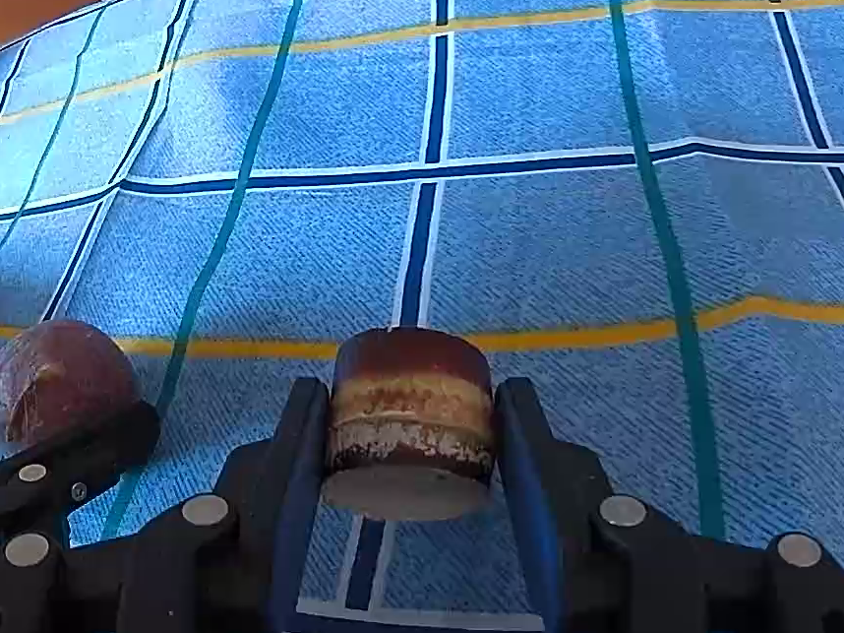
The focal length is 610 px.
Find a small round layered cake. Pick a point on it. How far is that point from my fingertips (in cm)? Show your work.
Where the fingertips would meet: at (411, 404), depth: about 12.9 cm
Small round layered cake: at (410, 397), depth: about 10.3 cm
Forward = object depth - fingertip depth = 10.3 - 12.9 = -2.6 cm
Right of the fingertips: about 0.0 cm
Down from the fingertips: about -0.9 cm
Straight-line distance = sqrt(forward^2 + right^2 + down^2) = sqrt((-2.6)^2 + 0.0^2 + (-0.9)^2) = 2.8 cm
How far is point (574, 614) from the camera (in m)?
0.061
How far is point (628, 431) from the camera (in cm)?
13.3
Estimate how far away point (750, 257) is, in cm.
15.6
